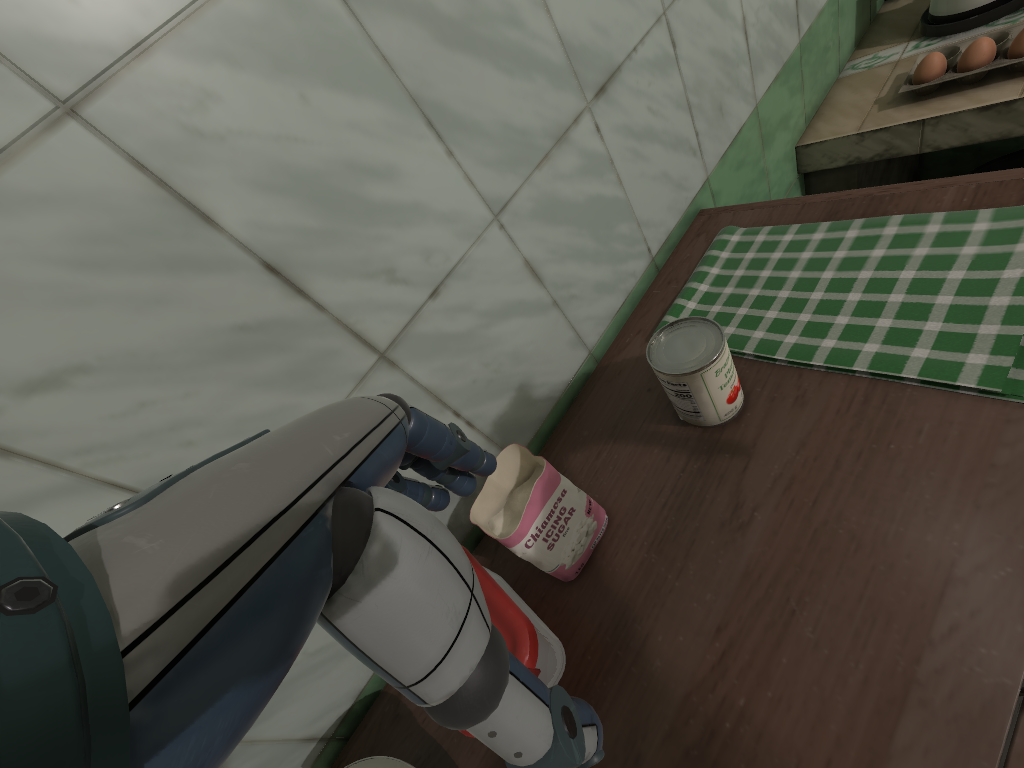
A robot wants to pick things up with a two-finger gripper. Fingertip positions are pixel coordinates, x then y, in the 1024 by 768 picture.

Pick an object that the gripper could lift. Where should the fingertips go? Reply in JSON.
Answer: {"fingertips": [[650, 379], [737, 346]]}

